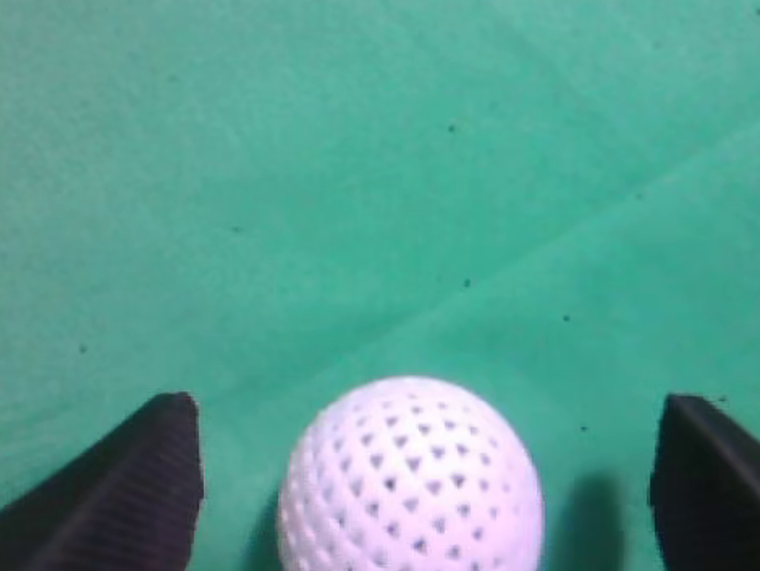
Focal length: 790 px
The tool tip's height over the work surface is 2.4 centimetres.
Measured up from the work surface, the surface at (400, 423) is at 3.6 centimetres.
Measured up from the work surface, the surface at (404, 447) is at 3.8 centimetres.
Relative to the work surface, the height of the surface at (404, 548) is 4.0 centimetres.
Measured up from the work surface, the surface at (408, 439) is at 3.7 centimetres.
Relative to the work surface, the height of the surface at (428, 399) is 3.4 centimetres.
